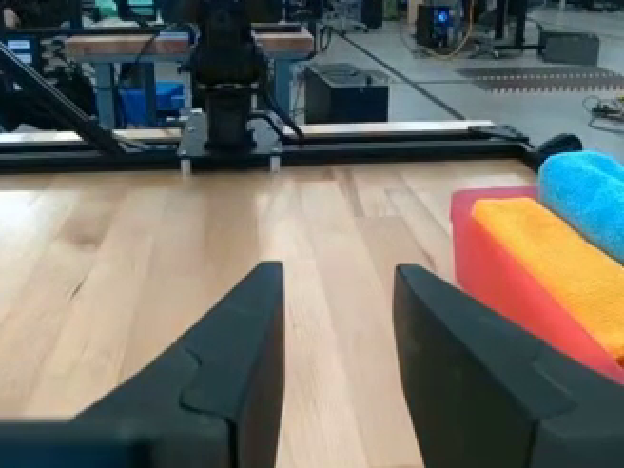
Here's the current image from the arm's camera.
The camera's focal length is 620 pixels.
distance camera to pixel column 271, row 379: 81 mm.
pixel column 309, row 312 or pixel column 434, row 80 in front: Pixel column 309, row 312.
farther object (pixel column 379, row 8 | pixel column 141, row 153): Pixel column 379, row 8.
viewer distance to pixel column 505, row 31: 4513 mm.
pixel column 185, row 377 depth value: 66 mm.
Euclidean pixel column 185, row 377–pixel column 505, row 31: 4911 mm.
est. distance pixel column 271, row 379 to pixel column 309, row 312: 380 mm.
